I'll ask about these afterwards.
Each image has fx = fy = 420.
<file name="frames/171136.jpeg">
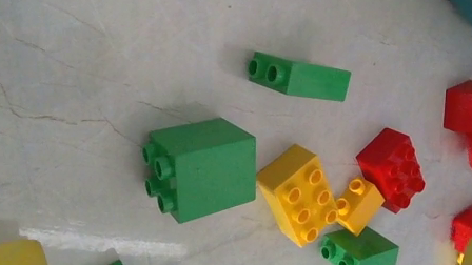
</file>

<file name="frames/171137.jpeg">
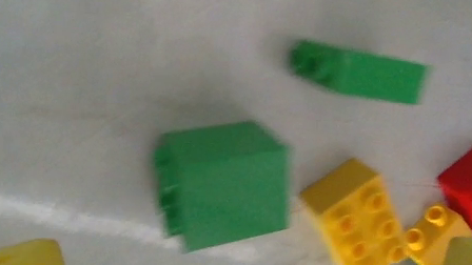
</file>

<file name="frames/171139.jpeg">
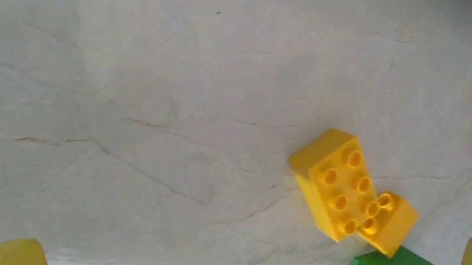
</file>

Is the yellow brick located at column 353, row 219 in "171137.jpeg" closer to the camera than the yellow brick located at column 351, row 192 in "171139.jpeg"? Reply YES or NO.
YES

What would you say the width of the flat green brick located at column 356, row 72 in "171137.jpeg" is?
around 1.5 cm

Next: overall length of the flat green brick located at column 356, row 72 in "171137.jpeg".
around 5.0 cm

